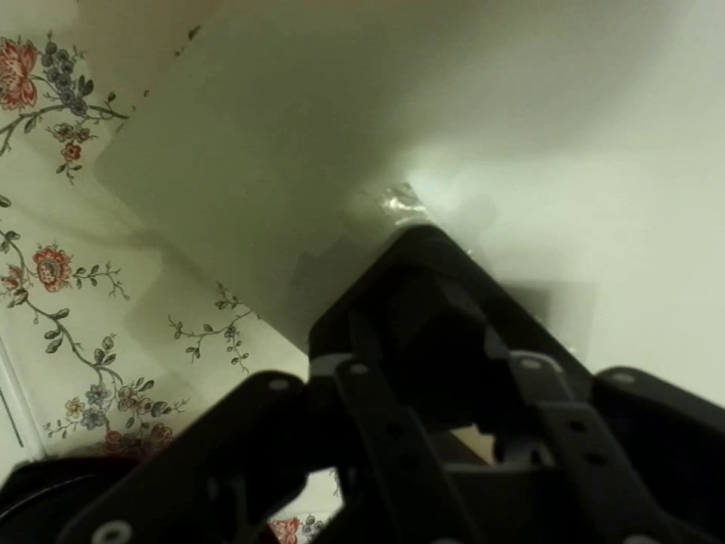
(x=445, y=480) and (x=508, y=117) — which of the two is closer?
(x=445, y=480)

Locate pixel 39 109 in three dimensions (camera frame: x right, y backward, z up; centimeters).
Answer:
(-18.7, -30.8, 9.4)

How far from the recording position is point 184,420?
1.160ft

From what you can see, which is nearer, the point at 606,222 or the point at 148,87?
the point at 606,222

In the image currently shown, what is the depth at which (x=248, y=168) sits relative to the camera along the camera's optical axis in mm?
180

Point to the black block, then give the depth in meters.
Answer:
(427,275), 0.164 meters

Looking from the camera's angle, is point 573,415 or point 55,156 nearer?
point 573,415

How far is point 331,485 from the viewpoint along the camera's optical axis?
0.382 meters

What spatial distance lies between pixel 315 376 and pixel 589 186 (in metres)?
0.113

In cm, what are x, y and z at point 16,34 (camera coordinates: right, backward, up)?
(-19.4, -29.7, 13.3)

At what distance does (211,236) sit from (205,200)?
13mm

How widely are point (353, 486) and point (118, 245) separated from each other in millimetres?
274

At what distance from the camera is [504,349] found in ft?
0.462

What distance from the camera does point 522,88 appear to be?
0.173 meters

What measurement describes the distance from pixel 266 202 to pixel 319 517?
0.277 metres

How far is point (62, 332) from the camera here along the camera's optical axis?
329mm

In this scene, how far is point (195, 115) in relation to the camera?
17.4 centimetres

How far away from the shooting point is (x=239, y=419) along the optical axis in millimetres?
106
